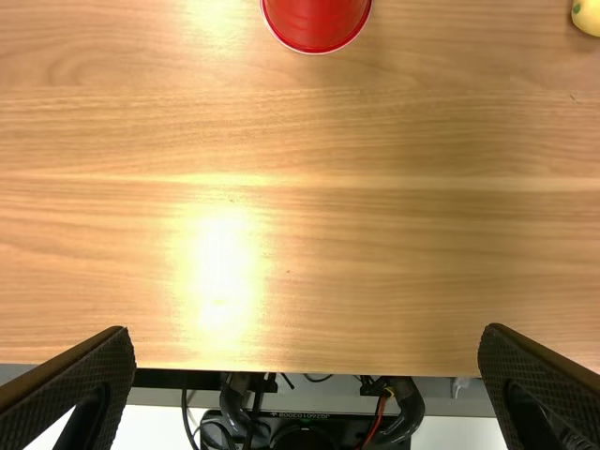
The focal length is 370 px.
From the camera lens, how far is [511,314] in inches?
13.16

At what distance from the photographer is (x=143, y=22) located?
313mm

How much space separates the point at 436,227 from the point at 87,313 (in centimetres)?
33.0

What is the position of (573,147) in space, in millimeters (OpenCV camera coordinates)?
(238, -67, 320)

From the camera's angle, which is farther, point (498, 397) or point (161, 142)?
point (161, 142)

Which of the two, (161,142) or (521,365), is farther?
(161,142)

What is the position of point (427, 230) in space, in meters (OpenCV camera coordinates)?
(0.112, 0.006, 0.328)

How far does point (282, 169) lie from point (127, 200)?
0.469 feet

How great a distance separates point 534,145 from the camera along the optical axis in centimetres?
32.0

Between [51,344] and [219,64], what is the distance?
0.30m

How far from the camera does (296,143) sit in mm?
322

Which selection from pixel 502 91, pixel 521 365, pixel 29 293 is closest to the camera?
pixel 521 365

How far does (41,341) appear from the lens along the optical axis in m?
0.34

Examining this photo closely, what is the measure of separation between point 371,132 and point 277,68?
0.10 meters

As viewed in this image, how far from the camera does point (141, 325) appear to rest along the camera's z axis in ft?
1.11

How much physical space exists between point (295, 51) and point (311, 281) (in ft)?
0.67

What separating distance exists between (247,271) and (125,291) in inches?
4.56

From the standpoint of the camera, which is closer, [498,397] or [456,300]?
[498,397]

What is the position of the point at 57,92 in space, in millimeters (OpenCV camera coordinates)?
(-216, -116, 320)

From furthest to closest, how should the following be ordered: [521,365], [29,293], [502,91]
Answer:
[29,293]
[502,91]
[521,365]

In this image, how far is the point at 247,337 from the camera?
1.113 ft

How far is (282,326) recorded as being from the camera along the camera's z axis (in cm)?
33.8

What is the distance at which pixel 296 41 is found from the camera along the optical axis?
0.996 ft
